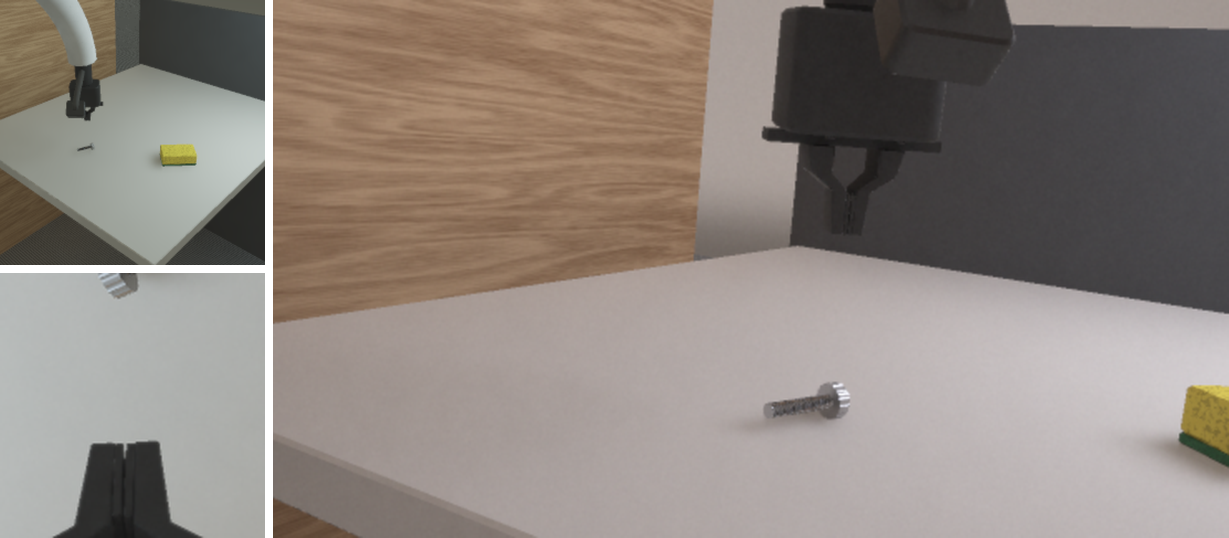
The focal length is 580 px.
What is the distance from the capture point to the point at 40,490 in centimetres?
32.9

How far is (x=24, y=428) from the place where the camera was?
288mm

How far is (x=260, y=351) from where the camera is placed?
0.245m

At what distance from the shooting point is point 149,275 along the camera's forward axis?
0.715 feet

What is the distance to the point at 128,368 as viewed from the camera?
0.255 metres
